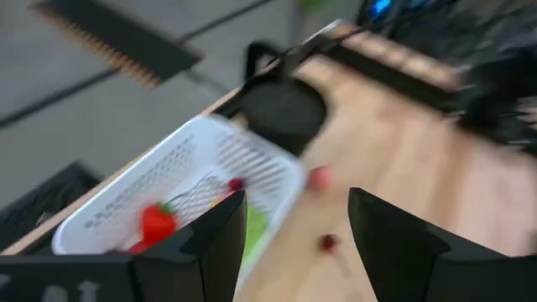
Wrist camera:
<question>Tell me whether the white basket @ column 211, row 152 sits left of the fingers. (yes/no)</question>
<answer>Yes</answer>
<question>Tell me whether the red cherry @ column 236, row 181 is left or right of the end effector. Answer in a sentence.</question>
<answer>The answer is left.</answer>
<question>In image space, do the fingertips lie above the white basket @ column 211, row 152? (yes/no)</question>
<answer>No.</answer>
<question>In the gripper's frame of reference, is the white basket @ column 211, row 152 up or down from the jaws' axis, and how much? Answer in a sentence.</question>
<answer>Go 6.5 centimeters down.</answer>
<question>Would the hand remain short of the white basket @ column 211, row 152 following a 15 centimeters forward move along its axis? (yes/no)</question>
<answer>Yes</answer>
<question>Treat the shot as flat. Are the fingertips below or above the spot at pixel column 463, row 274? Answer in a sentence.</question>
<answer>In the shot, the fingertips are above the spot at pixel column 463, row 274.</answer>
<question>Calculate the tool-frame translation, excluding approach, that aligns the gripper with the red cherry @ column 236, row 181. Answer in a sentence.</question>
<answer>Move 5.6 centimeters left and 9.7 centimeters down.</answer>
